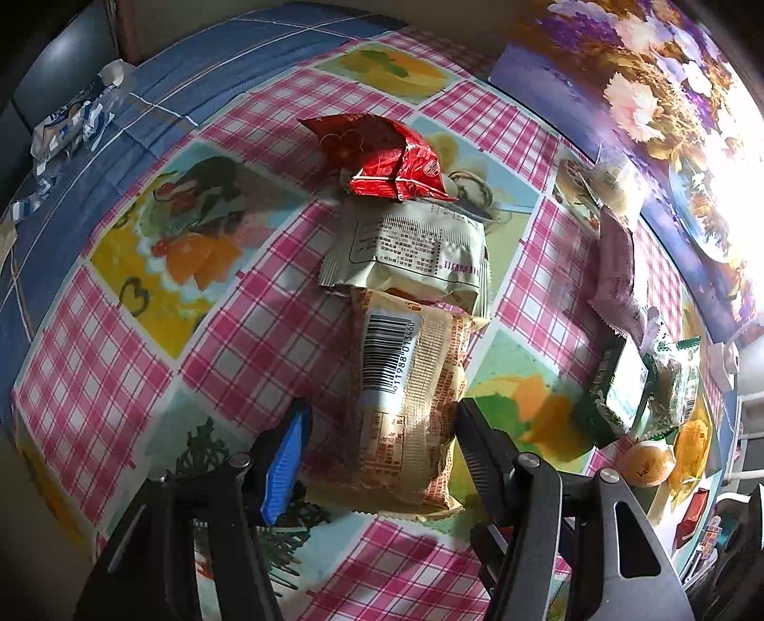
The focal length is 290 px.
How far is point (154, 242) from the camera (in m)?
0.133
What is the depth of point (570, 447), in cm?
15.0
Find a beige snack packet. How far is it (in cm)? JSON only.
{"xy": [420, 251], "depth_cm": 13.9}
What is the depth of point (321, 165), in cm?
16.2
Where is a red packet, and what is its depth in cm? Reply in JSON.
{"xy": [391, 162], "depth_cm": 12.5}
